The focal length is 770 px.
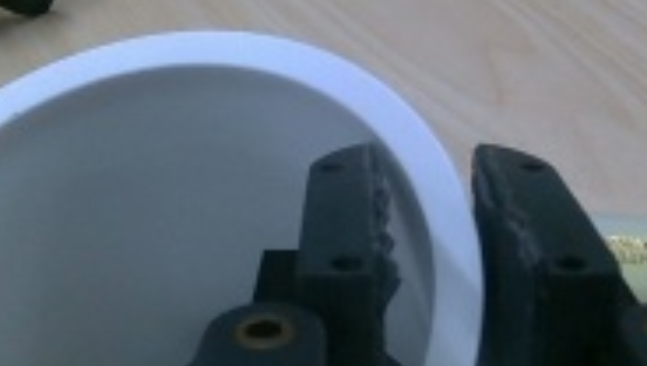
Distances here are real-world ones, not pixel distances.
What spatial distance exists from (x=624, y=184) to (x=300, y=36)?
115 mm

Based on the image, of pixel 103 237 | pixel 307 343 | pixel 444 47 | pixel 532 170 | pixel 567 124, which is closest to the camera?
pixel 307 343

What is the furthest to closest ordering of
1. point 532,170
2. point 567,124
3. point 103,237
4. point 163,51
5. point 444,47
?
point 444,47 → point 567,124 → point 103,237 → point 163,51 → point 532,170

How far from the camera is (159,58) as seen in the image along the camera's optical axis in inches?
4.52

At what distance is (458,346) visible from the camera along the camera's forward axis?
0.080 meters

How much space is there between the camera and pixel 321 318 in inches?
2.89

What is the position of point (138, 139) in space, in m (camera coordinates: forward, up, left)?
(0.126, 0.007, 0.030)

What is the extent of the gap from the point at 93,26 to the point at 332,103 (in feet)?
0.655

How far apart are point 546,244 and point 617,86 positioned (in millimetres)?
158

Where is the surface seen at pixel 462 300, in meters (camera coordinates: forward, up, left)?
(0.083, -0.013, -0.015)

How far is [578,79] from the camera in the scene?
221mm

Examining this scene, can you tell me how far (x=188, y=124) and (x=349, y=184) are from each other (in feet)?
0.150

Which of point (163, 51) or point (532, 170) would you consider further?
point (163, 51)

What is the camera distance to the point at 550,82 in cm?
22.3

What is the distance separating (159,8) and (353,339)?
227 mm

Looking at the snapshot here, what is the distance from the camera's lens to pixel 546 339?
74mm

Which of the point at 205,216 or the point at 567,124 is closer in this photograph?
the point at 205,216

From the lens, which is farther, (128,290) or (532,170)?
(128,290)

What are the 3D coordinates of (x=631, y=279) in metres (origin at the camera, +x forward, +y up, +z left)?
(0.166, -0.021, -0.068)

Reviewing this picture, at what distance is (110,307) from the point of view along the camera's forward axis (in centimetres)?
14.8

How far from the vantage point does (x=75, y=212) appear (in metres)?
0.129

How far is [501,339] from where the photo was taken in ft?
0.274
